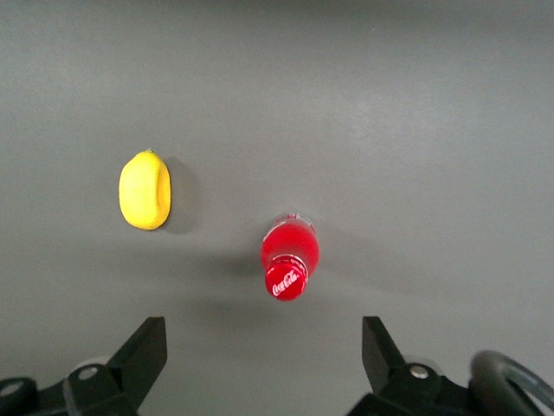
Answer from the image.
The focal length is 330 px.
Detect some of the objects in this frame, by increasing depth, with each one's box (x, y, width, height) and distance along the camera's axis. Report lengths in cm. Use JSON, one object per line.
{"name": "red coca-cola bottle", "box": [261, 213, 58, 88], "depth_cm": 23.3}
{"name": "yellow fruit", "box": [119, 149, 52, 81], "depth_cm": 34.4}

